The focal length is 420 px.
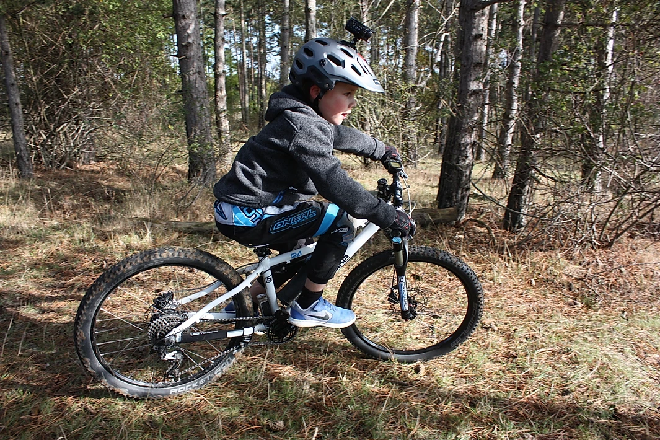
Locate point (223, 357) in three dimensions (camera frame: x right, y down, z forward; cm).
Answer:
(-70, 90, 276)

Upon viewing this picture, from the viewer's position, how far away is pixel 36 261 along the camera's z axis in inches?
170

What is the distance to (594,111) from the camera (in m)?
4.15

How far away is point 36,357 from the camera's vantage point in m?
2.89

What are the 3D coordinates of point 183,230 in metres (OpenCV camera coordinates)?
(-1.77, 0.13, 5.08)

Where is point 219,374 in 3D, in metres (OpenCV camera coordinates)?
(-0.72, 1.00, 2.72)

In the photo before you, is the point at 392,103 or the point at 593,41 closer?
the point at 593,41

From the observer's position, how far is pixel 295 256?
8.84 ft

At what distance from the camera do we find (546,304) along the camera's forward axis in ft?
12.4

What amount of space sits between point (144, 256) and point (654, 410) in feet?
10.4

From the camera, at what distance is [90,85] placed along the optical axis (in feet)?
27.9

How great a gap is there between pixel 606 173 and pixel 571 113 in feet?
2.29

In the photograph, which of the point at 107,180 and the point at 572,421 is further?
the point at 107,180

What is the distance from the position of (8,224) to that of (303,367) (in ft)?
14.4

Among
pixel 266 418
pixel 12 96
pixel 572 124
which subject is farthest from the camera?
pixel 12 96

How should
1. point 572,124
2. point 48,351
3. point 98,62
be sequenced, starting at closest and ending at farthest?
point 48,351 → point 572,124 → point 98,62

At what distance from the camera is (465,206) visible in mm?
5223

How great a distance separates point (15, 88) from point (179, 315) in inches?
260

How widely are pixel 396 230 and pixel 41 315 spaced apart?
2934 mm

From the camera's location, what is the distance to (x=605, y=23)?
400cm

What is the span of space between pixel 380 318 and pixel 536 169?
7.94 feet

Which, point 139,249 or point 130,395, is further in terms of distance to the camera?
point 139,249

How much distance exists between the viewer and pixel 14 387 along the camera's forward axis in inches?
103
